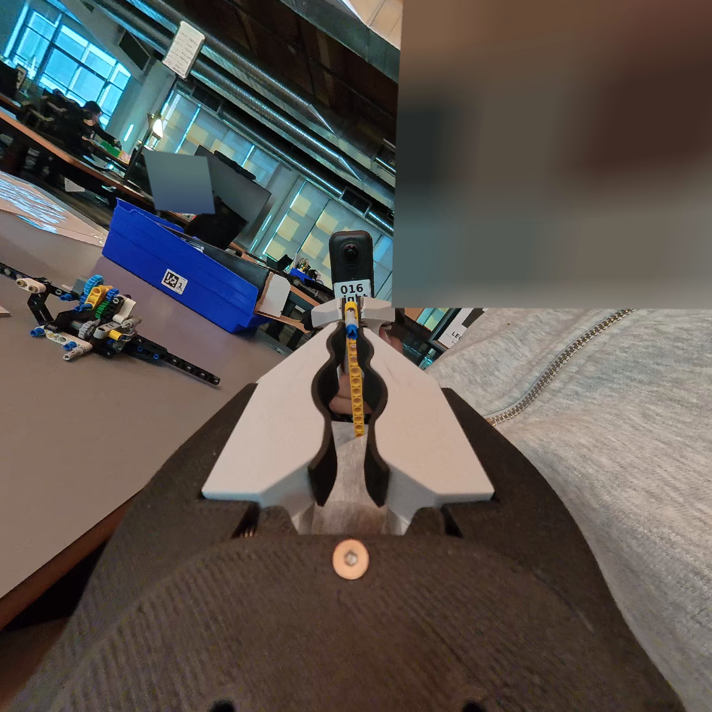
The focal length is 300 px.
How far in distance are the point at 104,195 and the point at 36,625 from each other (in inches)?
111.93

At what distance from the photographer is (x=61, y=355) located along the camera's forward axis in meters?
0.250

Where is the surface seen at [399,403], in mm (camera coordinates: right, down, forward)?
(13, 14, 88)

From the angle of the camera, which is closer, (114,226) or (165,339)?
(165,339)

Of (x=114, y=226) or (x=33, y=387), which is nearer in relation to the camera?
(x=33, y=387)

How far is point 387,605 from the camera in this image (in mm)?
45

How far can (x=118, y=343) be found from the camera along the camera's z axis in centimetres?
29.1

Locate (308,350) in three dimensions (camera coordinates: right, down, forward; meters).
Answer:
(-0.017, -0.002, 0.110)

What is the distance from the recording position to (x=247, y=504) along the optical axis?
2.46 inches

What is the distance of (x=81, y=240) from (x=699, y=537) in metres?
0.797

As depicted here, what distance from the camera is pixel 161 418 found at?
25.4 centimetres

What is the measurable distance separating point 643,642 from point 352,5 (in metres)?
3.299

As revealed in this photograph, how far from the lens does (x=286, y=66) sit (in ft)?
13.779

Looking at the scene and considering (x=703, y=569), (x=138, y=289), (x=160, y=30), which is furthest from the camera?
(x=160, y=30)

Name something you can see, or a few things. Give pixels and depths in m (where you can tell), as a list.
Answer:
- grey table [115, 416]: 0.227 m
- grey zipped hoodie [577, 462]: 0.121 m
- blue pin [349, 328]
- partly built black model [85, 319]: 0.285 m
- blue bin [173, 266]: 0.534 m
- long yellow beam [355, 385]

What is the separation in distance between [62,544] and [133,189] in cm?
313.5

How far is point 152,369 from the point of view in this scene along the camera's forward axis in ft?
1.022

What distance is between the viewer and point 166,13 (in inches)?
158.22
